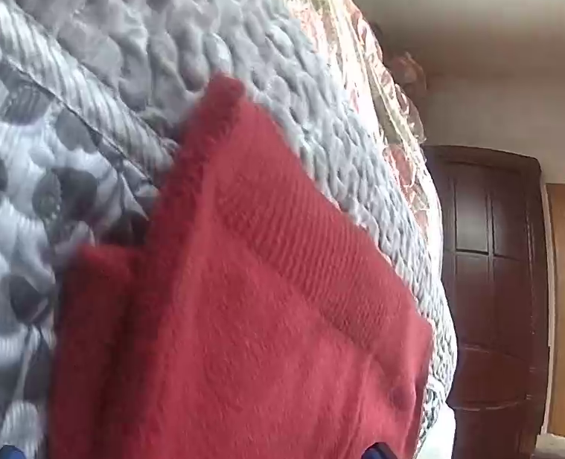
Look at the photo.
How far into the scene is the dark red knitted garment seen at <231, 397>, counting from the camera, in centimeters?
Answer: 19.3
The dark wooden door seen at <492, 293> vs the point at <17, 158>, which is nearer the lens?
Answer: point at <17, 158>
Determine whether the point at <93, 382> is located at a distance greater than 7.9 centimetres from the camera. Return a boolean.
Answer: True
